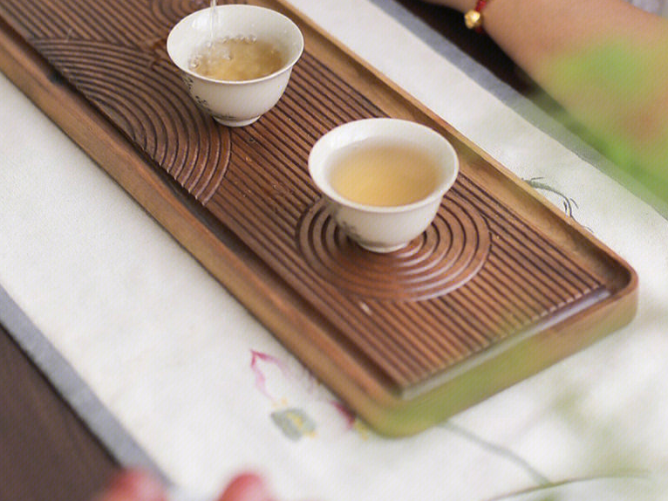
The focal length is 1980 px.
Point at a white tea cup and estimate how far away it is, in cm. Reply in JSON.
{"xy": [383, 178], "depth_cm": 85.9}
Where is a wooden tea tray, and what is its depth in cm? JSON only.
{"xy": [269, 197], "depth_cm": 88.0}
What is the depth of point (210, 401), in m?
0.797
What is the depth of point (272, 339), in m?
0.825
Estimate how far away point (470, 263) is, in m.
0.842
